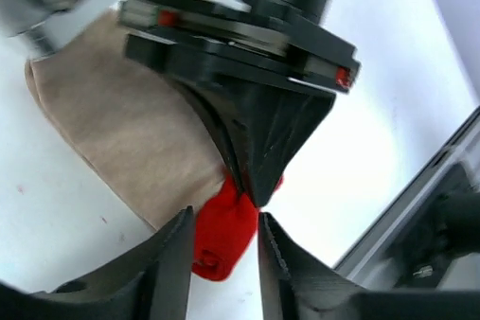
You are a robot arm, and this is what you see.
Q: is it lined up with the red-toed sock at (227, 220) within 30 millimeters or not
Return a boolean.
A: False
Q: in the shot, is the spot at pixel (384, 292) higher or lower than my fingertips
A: Lower
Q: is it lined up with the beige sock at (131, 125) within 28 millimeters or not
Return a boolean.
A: False
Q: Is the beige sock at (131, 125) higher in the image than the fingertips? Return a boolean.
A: True
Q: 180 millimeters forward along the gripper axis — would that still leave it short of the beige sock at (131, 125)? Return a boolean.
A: False
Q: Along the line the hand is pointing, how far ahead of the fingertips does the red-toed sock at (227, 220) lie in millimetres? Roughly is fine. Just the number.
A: 35
